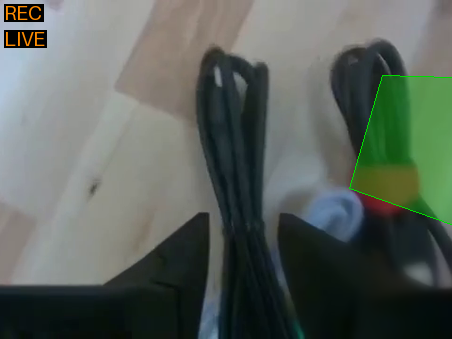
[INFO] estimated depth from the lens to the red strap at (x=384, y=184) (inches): 5
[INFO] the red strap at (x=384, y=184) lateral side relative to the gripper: right
